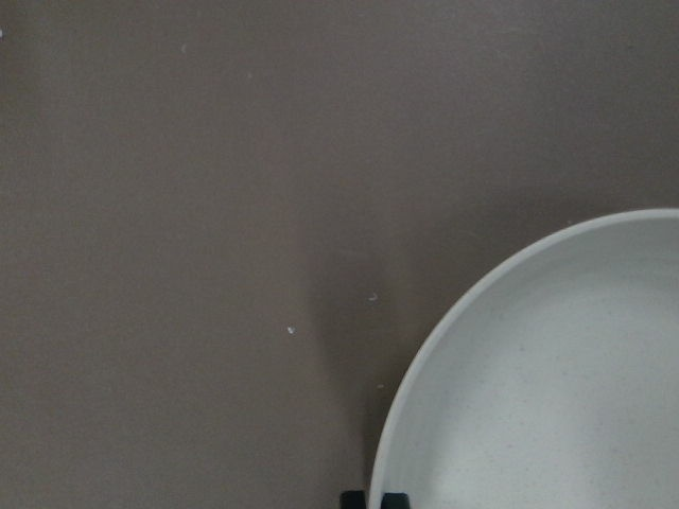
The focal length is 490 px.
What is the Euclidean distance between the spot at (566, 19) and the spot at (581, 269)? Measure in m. They're about 0.096 m apart.
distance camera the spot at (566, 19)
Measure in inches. Around 7.3 in.
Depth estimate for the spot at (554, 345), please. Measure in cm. The depth is 16.8 cm.
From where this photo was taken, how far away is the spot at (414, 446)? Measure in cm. Around 16.1 cm.
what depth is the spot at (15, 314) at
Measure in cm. Approximately 16.1 cm.
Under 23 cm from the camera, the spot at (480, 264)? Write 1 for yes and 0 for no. 1
